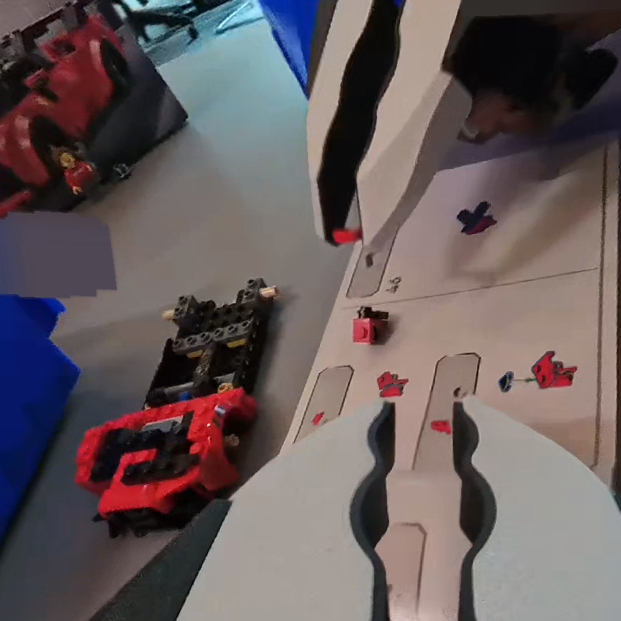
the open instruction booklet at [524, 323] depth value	21 centimeters.
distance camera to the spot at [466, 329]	22 centimeters.
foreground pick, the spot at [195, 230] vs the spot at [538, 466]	The spot at [538, 466].
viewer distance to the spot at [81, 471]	24 centimeters.
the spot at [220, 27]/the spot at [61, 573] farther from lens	The spot at [220, 27].
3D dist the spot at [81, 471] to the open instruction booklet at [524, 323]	19 centimeters.
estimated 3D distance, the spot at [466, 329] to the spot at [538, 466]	13 centimeters.
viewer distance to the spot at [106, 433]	25 centimeters.
